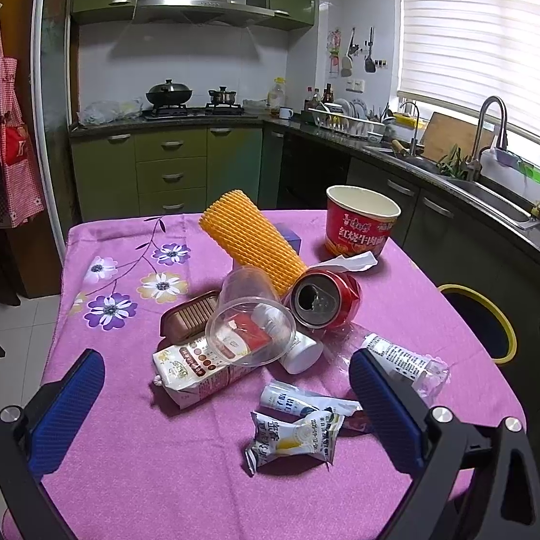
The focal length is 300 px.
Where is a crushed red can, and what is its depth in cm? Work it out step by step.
Location: (325, 302)
Edges: (308, 329), (336, 272)
Size in the image = √((336 - 308)² + (329 - 272)²) = 64 px
Real size ≈ 6.3 cm
Distance = focal length × real size / size in the image = 300 × 6.3 / 64 = 29.5 cm
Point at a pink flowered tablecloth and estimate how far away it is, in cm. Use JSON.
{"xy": [142, 484], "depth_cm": 19.4}
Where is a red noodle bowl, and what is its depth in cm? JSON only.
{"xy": [361, 225], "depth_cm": 43.2}
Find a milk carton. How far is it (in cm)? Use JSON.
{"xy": [195, 369], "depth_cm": 26.8}
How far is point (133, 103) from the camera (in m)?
1.868
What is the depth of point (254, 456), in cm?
21.4
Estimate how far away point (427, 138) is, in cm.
118.5
